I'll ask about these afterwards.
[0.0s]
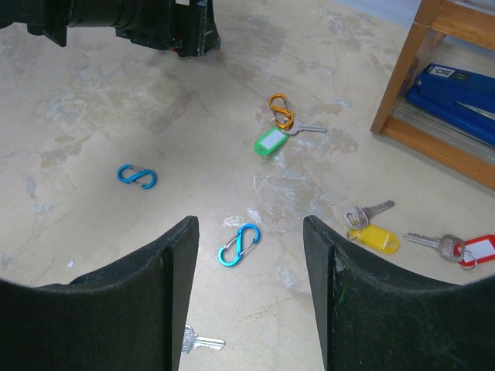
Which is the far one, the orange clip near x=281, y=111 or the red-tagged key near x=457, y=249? Between the orange clip near x=281, y=111 and the red-tagged key near x=457, y=249, the one lying at greater depth is the orange clip.
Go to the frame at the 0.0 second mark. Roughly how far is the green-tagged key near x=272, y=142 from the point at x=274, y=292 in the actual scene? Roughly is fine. The distance from the green-tagged key near x=272, y=142 to the point at x=274, y=292 is 16 cm.
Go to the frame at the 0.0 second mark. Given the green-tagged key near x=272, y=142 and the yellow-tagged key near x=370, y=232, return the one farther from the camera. Given the green-tagged key near x=272, y=142 and the yellow-tagged key near x=370, y=232, the farther one from the lens is the green-tagged key.
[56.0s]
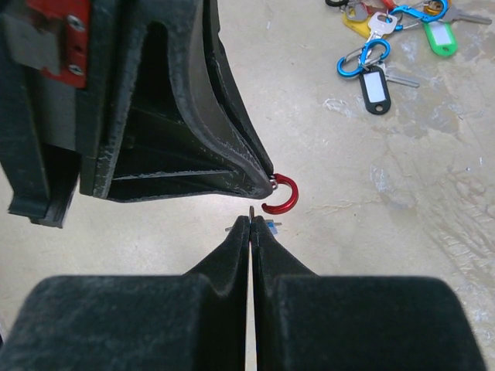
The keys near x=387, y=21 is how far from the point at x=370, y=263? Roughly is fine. From the point at x=370, y=263 to the keys near x=387, y=21 it is 23 cm.
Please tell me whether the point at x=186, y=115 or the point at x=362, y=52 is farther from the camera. From the camera's viewpoint, the farther of the point at x=186, y=115 and the point at x=362, y=52 is the point at x=362, y=52.
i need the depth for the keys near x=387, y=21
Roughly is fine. In camera coordinates, the keys near x=387, y=21 has a depth of 29 cm.
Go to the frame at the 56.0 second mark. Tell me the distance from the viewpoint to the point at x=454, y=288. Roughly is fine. From where the picture was taken, the point at x=454, y=288 is about 23 cm away.
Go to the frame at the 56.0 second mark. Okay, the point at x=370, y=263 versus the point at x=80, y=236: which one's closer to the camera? Of the two, the point at x=370, y=263 and the point at x=80, y=236, the one nearest the camera is the point at x=370, y=263.
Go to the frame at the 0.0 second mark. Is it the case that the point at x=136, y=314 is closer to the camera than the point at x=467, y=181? yep
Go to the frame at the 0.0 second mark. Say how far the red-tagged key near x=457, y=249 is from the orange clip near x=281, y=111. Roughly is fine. A string stretched from the red-tagged key near x=457, y=249 to the orange clip near x=281, y=111 would measure 23 cm.
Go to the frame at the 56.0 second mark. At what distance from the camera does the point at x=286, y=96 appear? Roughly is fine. The depth of the point at x=286, y=96 is 29 cm.
